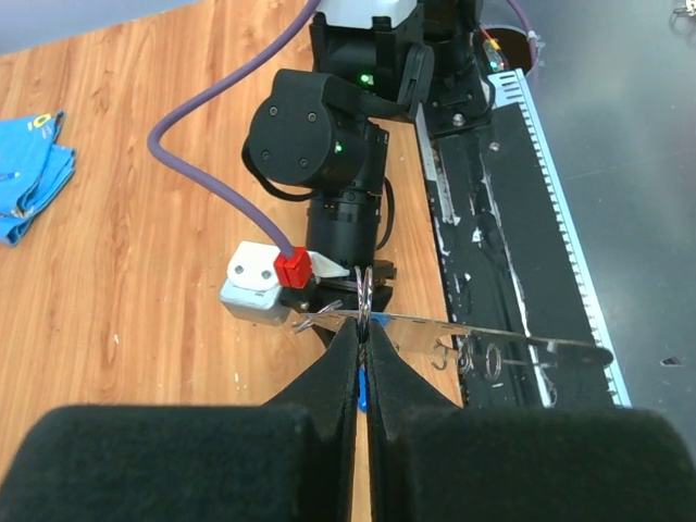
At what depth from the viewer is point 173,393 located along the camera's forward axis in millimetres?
471

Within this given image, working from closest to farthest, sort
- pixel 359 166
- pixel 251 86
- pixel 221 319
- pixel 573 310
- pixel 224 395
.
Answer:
pixel 359 166, pixel 573 310, pixel 224 395, pixel 221 319, pixel 251 86

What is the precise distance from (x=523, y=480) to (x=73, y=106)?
81.3 centimetres

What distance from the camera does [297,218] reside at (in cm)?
52.1

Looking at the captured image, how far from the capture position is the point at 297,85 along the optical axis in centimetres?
27.7

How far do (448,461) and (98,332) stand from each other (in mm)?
568

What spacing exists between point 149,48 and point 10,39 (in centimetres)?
31.1

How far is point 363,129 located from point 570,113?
0.964ft

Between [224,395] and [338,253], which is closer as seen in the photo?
[338,253]

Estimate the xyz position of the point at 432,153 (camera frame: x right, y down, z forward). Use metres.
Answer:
(0.093, -0.118, 0.515)

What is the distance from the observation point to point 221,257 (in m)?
0.52

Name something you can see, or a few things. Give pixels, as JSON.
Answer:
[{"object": "keyring", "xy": [493, 363]}]

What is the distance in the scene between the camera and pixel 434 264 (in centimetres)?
46.1

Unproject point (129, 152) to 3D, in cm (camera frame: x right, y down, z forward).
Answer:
(-28.6, -14.2, 62.4)

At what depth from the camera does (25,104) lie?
2.357ft

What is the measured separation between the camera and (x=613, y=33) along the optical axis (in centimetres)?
52.2

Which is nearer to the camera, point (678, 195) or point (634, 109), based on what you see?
point (678, 195)

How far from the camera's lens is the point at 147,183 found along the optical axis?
1.949 feet
